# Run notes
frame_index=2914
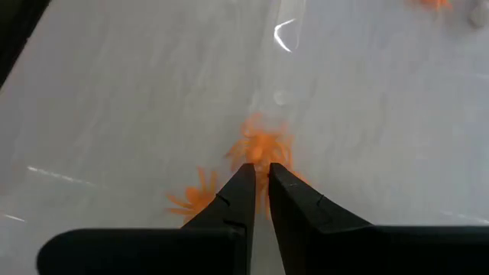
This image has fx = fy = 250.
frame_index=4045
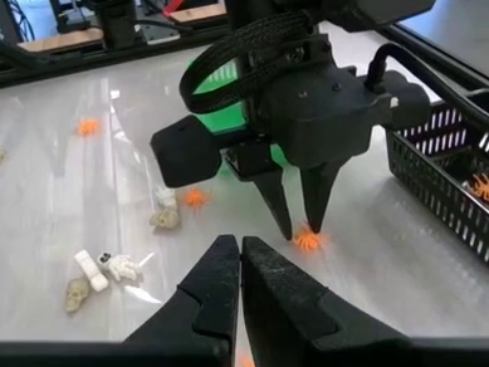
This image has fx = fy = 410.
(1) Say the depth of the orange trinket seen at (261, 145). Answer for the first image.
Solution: Depth: 11.8 cm.
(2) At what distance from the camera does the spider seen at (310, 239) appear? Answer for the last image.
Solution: I'd estimate 32.6 cm.
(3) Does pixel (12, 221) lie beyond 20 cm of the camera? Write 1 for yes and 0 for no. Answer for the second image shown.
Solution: 1
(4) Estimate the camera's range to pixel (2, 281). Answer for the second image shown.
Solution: The depth is 30.4 cm.
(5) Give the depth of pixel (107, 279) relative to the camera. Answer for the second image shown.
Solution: Maybe 30.1 cm.
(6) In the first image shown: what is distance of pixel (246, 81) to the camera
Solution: Estimated at 13.3 cm.
